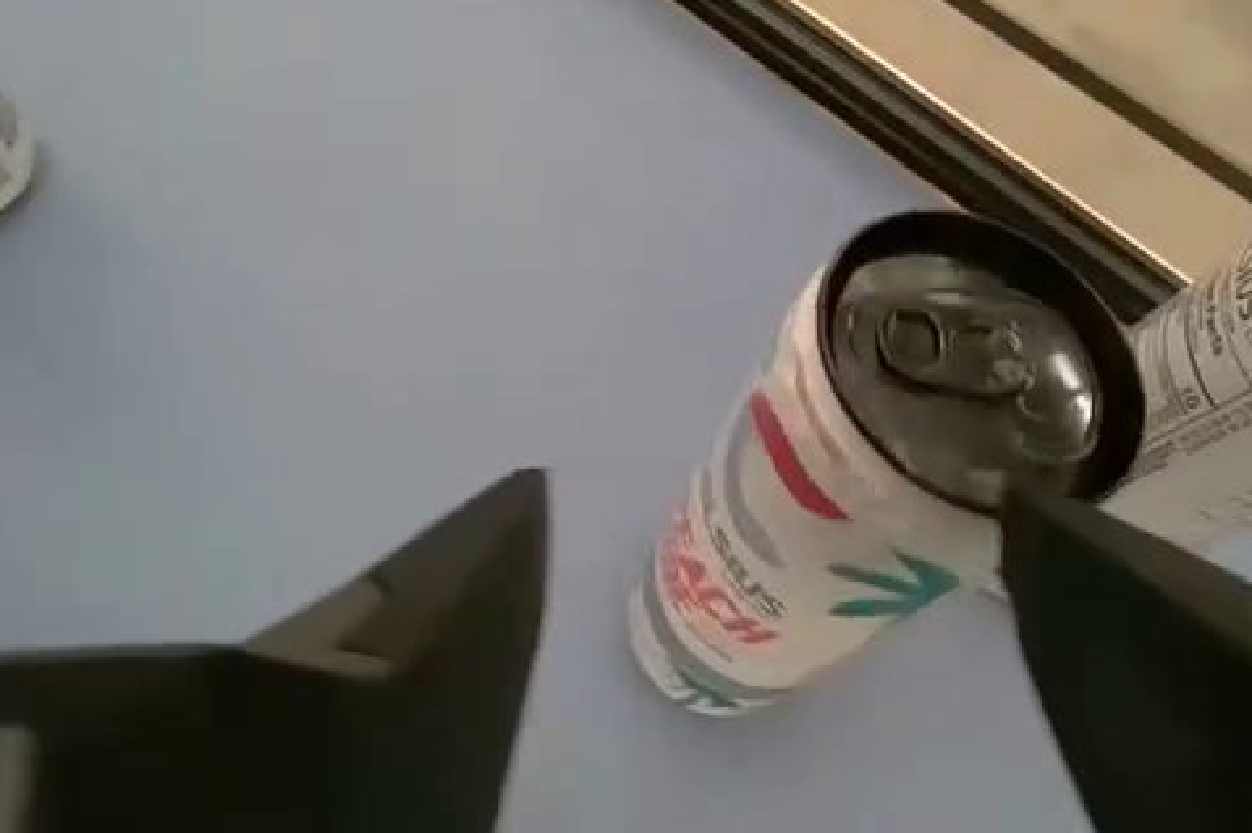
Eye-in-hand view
Verify: width of the can seen at (949, 378) > 8.7 centimetres?
[a] Yes
[b] No
Answer: [b]
